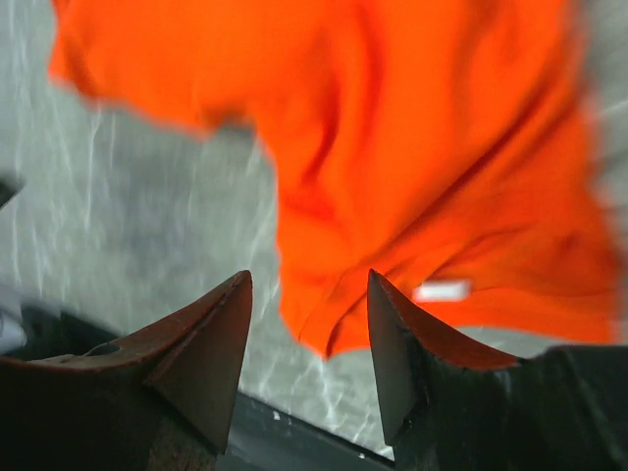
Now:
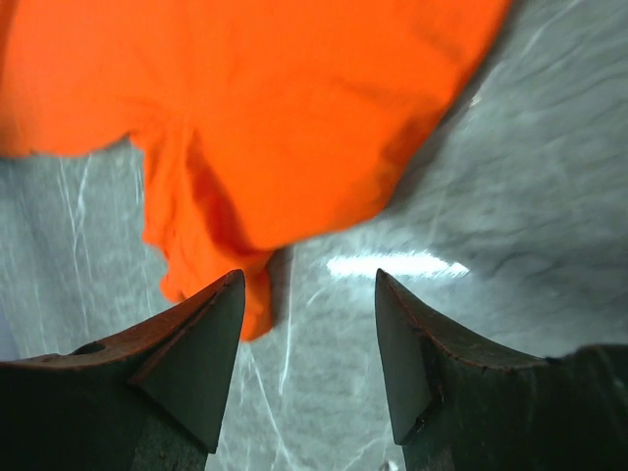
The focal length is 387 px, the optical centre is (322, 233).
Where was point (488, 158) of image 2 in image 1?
out of view
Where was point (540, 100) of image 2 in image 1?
out of view
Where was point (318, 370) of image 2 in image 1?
hidden
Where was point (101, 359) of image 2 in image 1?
on the gripper
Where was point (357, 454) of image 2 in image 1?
hidden
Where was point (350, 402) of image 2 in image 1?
hidden
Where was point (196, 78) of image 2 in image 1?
out of view
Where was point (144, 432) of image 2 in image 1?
on the gripper
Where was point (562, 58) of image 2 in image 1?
out of view
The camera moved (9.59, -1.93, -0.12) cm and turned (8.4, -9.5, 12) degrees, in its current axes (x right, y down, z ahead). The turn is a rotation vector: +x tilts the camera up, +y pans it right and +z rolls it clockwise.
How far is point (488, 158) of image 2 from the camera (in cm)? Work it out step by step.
Same point in image 1: out of view, so can't triangulate
Depth ~ 14.9 cm
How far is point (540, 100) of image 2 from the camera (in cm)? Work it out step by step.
Same point in image 1: out of view, so can't triangulate
Depth ~ 13.5 cm
